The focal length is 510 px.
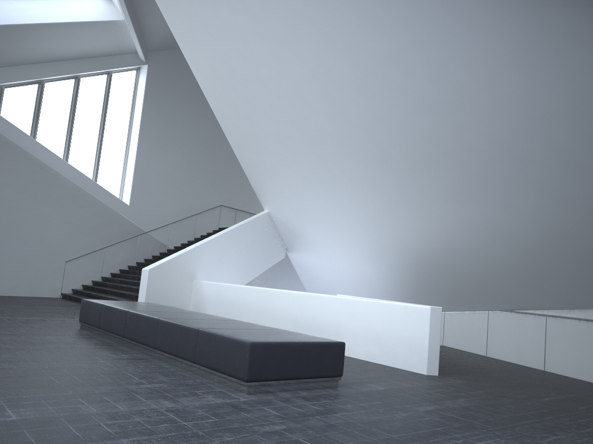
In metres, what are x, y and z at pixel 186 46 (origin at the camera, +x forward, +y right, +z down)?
(13.66, -2.92, -4.67)

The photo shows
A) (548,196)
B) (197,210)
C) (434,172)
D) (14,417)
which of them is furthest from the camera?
(197,210)

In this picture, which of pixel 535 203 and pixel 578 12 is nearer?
pixel 578 12

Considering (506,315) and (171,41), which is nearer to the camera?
(506,315)

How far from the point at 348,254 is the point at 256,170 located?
3899 mm

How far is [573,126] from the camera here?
6999 millimetres

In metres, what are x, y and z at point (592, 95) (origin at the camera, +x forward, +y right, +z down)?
(6.48, 3.74, -1.60)

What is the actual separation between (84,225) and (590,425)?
17.2m

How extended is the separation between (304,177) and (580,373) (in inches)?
313

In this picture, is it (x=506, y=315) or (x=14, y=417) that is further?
(x=506, y=315)

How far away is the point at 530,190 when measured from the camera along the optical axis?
8395mm

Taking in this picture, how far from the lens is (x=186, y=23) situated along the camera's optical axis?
1280 cm

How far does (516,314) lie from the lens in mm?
11206

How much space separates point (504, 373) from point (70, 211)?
15138 millimetres

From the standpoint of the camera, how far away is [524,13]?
6364 mm

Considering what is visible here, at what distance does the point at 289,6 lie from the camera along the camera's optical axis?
31.1ft

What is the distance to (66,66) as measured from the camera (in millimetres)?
18116

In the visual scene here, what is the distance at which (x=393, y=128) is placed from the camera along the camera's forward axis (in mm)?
9814

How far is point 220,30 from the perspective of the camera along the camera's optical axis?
11.8 meters

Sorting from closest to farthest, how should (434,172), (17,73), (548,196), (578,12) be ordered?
(578,12) < (548,196) < (434,172) < (17,73)

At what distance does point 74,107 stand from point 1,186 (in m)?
4.22

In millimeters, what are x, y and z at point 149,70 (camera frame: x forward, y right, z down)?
(21076, -6048, -6239)

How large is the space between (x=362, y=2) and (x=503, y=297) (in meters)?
6.93
